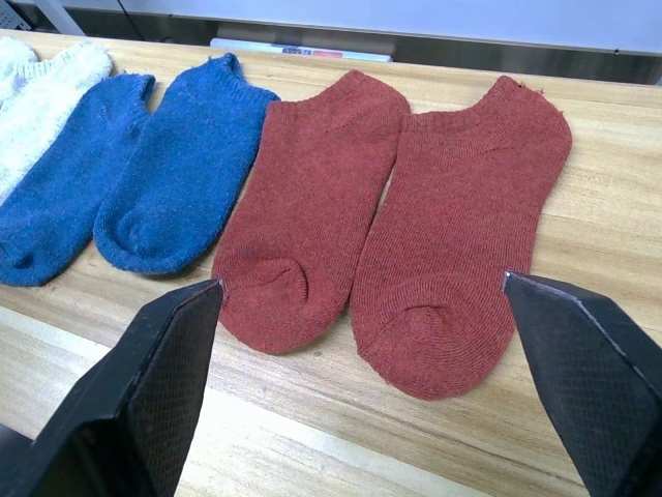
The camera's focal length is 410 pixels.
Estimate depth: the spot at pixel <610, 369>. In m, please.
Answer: 0.066
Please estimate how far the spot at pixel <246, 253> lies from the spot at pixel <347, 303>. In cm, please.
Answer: 6.4
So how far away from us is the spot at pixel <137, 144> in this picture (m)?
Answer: 0.277
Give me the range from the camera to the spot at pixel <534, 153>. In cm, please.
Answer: 23.3
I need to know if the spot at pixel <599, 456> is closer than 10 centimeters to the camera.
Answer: yes
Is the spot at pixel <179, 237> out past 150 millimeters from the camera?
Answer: yes
